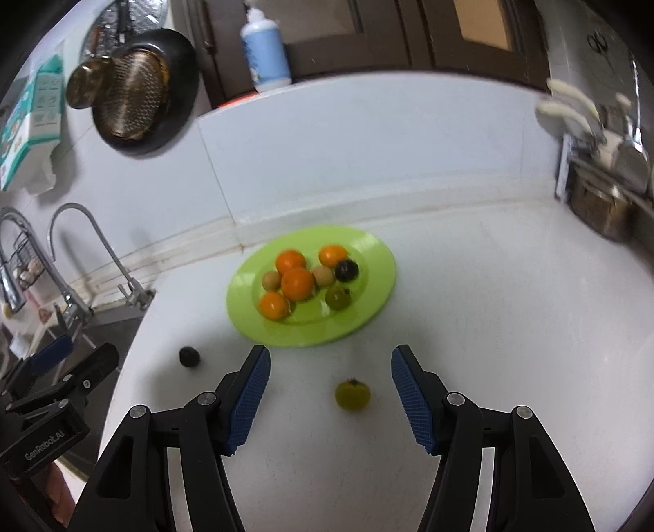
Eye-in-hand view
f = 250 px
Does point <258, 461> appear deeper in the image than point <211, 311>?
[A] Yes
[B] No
[B] No
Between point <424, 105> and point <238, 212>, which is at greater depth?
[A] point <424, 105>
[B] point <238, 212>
[B] point <238, 212>
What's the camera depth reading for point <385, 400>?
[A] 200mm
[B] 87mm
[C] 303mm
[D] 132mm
[A] 200mm
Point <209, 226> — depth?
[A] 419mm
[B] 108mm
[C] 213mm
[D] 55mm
[A] 419mm
